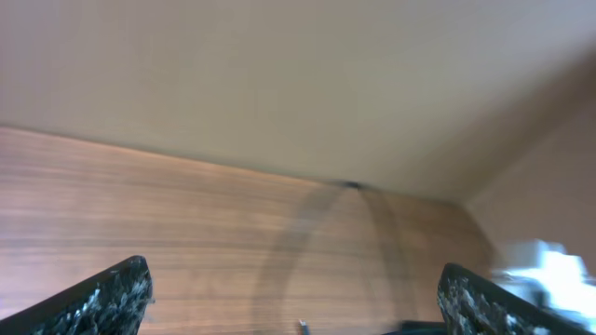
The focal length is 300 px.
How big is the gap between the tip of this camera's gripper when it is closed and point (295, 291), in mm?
519

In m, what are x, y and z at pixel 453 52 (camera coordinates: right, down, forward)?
(0.332, -0.248, 0.641)

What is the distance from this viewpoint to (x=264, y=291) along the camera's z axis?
0.548 metres

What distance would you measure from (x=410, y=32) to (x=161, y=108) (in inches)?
20.43

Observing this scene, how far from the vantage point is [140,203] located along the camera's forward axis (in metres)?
0.573

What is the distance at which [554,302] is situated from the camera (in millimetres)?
145

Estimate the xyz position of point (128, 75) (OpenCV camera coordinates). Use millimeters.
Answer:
(-313, -170, 551)

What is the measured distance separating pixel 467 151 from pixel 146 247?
0.865 meters

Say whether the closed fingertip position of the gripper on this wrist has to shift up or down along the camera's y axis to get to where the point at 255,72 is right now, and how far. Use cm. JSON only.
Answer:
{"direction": "up", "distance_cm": 22.3}

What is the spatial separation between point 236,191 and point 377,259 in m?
0.373

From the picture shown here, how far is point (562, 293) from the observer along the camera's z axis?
0.144 meters

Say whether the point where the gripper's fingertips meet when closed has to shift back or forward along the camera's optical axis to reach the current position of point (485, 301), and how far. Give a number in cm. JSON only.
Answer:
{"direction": "back", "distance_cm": 2.3}

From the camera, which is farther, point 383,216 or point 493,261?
point 493,261

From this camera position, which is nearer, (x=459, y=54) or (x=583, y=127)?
(x=459, y=54)

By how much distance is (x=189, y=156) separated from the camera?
0.708 m

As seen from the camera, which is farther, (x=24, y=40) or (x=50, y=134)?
(x=50, y=134)

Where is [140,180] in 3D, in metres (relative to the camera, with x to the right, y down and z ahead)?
(-0.322, 0.024, 0.610)

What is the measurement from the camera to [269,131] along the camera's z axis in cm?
70.2

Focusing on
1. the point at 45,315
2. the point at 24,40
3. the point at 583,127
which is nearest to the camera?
the point at 45,315

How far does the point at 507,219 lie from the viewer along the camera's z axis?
0.973m

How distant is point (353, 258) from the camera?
2.274 ft

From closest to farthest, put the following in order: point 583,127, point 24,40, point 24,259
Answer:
point 24,259 < point 24,40 < point 583,127

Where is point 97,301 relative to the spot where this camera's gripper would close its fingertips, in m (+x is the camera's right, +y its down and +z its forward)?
(-0.047, -0.002, -0.025)

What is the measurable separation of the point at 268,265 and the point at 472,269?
61.2cm

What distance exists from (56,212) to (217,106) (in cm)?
33.7

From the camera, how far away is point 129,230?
0.527 meters
